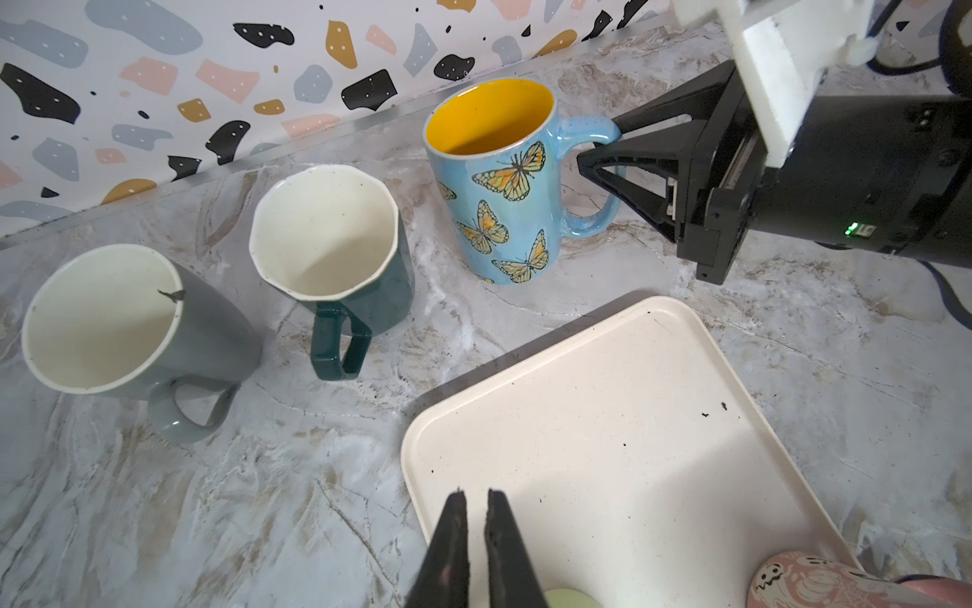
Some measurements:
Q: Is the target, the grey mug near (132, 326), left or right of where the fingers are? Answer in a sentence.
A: To reach the grey mug near (132, 326), the hand has to go left.
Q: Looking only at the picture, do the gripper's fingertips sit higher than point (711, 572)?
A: Yes.
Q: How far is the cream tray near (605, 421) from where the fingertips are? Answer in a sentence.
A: The distance separating the cream tray near (605, 421) from the fingertips is 211 millimeters.
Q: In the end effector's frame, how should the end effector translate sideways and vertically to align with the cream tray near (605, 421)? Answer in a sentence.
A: The in-plane displacement from the gripper axis to the cream tray near (605, 421) amounts to 104 millimeters to the right and 105 millimeters down.
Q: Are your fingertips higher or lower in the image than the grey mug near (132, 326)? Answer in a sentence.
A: The fingertips are lower in the image.
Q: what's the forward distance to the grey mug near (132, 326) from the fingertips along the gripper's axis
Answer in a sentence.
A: The approach-axis offset between the TCP and the grey mug near (132, 326) is 145 millimeters.
